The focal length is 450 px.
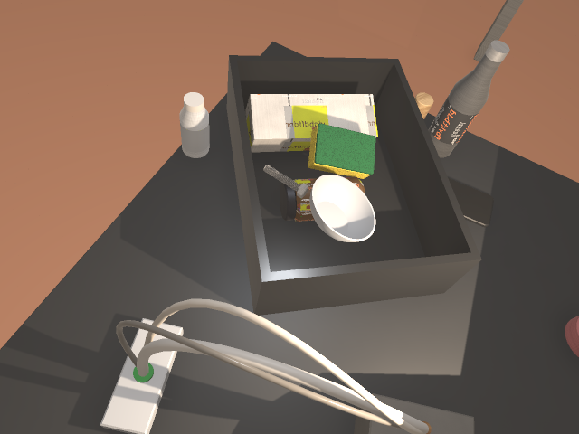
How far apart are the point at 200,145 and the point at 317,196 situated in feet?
0.73

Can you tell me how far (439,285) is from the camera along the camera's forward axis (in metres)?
0.67

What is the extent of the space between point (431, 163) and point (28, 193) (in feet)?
4.72

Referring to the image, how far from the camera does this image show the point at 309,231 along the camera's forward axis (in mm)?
725

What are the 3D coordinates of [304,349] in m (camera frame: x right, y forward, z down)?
(0.013, 0.400, 0.117)

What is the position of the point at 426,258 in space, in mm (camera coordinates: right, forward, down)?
(181, 592, 54)

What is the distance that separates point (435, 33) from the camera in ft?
8.10

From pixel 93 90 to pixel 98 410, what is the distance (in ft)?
5.35

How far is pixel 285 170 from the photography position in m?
0.78

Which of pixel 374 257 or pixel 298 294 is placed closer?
pixel 298 294

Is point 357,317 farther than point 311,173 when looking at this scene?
No

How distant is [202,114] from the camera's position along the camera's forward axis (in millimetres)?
701

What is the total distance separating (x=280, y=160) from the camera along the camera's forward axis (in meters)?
0.79

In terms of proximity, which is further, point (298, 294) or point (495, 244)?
point (495, 244)

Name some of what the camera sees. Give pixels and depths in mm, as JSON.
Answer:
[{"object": "bowl", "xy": [341, 209], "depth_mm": 690}, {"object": "bolt", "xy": [287, 182], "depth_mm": 672}, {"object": "bottle", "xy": [466, 100], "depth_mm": 739}, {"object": "sponge", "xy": [342, 151], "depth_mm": 698}]

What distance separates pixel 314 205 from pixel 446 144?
351 mm

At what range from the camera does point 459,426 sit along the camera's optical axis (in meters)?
0.53

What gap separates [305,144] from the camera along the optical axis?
2.536 ft
